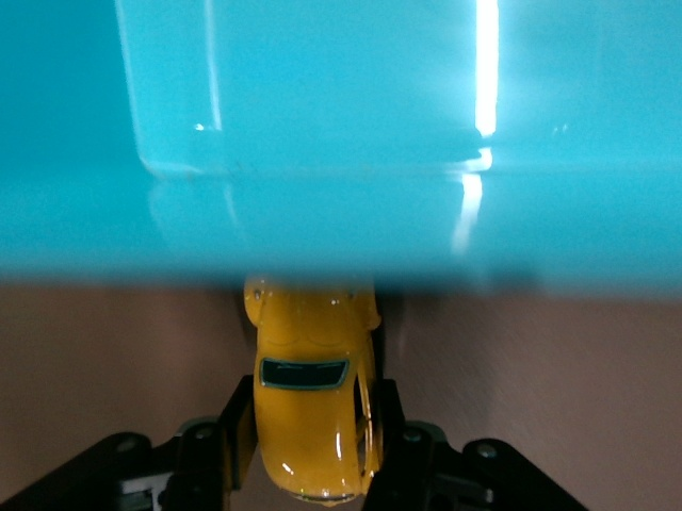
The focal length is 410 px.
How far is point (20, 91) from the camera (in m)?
0.13
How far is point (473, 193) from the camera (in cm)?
14.4
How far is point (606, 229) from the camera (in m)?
0.14
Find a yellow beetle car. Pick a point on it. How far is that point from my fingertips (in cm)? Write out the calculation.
Where the fingertips would meet: at (318, 416), depth ≈ 16.4 cm
Yellow beetle car: at (308, 411), depth ≈ 12.7 cm
Ahead = object depth - fingertip depth = 12.7 - 16.4 = -3.7 cm
Right of the fingertips ≈ -0.1 cm
Down from the fingertips ≈ -1.6 cm
Straight-line distance = sqrt(ahead^2 + right^2 + down^2) = sqrt((-3.7)^2 + (-0.1)^2 + (-1.6)^2) = 4.0 cm
